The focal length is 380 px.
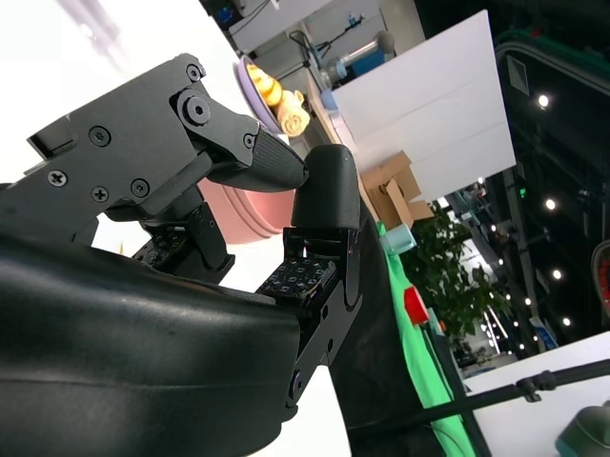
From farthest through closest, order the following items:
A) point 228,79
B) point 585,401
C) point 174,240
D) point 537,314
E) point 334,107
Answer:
point 537,314 → point 334,107 → point 585,401 → point 228,79 → point 174,240

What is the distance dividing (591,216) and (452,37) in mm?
3003

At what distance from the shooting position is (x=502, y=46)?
367.3cm

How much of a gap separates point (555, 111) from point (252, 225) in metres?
4.170

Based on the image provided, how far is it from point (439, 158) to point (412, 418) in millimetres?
1946

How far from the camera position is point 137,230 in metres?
0.302

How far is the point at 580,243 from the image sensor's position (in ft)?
13.844

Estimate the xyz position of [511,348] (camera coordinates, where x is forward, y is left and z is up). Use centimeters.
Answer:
(476.2, -260.5, -151.1)

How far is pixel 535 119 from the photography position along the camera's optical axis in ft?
12.611

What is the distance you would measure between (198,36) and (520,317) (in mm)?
5335

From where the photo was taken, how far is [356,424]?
31.82 inches

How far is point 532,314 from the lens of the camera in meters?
4.879

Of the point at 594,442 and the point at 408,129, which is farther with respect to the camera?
the point at 408,129

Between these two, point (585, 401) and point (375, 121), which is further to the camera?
point (375, 121)

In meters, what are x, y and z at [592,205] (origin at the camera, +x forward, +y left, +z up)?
(3.727, -2.859, 0.259)

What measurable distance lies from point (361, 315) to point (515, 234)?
4642 millimetres

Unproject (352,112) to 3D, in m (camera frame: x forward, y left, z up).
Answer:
(2.143, -0.254, 0.675)

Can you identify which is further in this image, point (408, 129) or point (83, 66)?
point (408, 129)

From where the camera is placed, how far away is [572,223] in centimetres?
417.5

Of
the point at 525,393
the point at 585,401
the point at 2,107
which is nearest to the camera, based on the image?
the point at 2,107

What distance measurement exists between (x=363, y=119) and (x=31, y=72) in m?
2.047

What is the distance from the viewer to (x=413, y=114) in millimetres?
2183

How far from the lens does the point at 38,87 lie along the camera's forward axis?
10.48 inches
